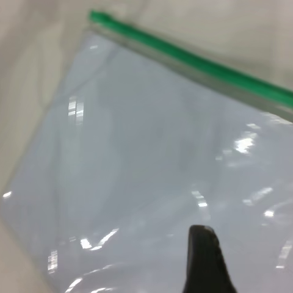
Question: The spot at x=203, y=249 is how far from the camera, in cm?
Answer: About 10.5 cm from the camera.

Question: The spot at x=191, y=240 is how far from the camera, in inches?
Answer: Approximately 4.4 in.

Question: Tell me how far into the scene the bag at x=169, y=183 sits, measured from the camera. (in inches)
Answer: Around 10.9 in.

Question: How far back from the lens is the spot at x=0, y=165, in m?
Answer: 0.410 m, roughly.

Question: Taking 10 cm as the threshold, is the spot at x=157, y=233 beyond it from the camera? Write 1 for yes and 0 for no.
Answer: 1

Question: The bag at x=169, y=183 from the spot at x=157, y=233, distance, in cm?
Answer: Somewhere around 3.9 cm.

